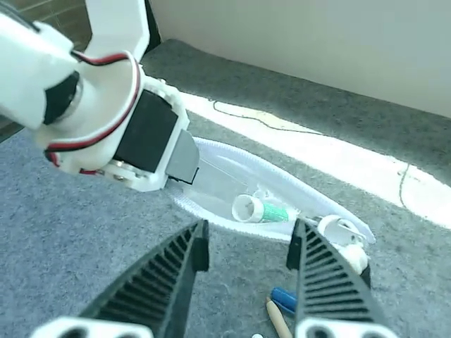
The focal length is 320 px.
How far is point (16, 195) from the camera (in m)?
0.47
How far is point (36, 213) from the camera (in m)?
0.44
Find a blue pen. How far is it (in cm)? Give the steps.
Pixel: (285, 299)
Edge pixels: (280, 307), (288, 291)
Size in pixels = √((288 − 280)² + (307 − 291)²) = 18 px
True size ≈ 1.6 cm
Depth = focal length × true size / size in pixels = 320 × 1.6 / 18 = 28.4 cm
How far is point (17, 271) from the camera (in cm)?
37.7
